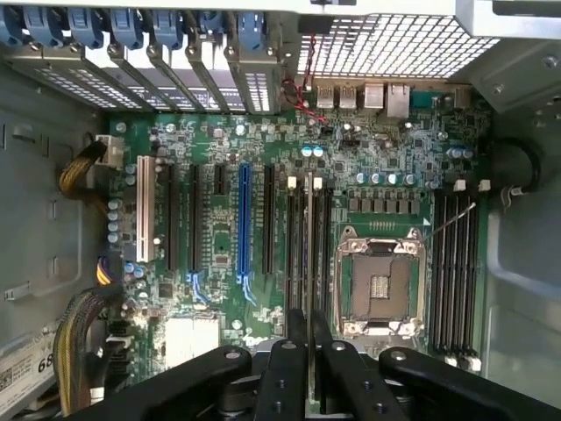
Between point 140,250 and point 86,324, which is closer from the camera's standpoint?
point 86,324

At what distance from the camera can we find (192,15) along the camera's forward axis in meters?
0.168

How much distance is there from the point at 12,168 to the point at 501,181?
13.51 inches

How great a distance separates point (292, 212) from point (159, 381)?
212mm

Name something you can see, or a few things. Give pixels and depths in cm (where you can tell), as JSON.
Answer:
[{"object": "ram", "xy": [308, 237]}, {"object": "socket", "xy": [379, 286], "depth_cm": 29.3}]

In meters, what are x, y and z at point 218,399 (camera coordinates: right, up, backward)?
(-0.017, -0.050, -0.093)

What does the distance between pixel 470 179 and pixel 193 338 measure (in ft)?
0.884

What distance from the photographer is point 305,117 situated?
0.947ft

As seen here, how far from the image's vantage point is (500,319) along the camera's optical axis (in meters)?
0.276

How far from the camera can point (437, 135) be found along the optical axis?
0.289 m

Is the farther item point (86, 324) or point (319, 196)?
point (319, 196)

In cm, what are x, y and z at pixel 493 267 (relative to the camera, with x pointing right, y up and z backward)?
(17.9, -4.5, -28.8)

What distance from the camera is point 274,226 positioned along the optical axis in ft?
0.956

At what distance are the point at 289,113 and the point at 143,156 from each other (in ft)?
0.421

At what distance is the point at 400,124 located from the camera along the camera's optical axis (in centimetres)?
28.5

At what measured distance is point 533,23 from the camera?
15.5cm

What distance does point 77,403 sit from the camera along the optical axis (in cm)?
22.0

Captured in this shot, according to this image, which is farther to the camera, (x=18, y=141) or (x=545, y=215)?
(x=545, y=215)
